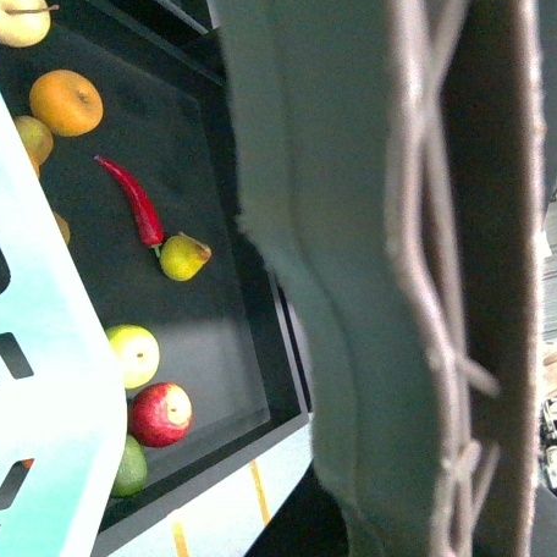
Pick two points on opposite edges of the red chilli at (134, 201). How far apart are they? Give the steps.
Physical size ~ 13.3 cm
Endpoints: (111, 161), (159, 244)
Apparent size = sqrt((159 - 111)**2 + (244 - 161)**2) = 96 px
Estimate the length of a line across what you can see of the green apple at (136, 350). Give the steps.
Physical size ~ 7.5 cm
Endpoints: (127, 324), (147, 382)
Apparent size = sqrt((147 - 127)**2 + (382 - 324)**2) = 61 px
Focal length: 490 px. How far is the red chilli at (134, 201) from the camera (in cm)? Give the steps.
Distance from the camera = focal length * physical size / apparent size = 490 * 13.3 / 96 = 67.9 cm
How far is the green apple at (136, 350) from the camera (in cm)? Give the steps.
Distance from the camera = focal length * physical size / apparent size = 490 * 7.5 / 61 = 60.2 cm
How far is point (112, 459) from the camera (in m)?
0.211
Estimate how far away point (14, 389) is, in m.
0.216
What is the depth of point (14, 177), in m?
0.191
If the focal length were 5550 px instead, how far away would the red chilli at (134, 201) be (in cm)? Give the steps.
Distance from the camera = focal length * physical size / apparent size = 5550 * 13.3 / 96 = 768.9 cm
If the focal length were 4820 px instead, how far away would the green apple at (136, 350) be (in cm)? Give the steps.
Distance from the camera = focal length * physical size / apparent size = 4820 * 7.5 / 61 = 592.6 cm
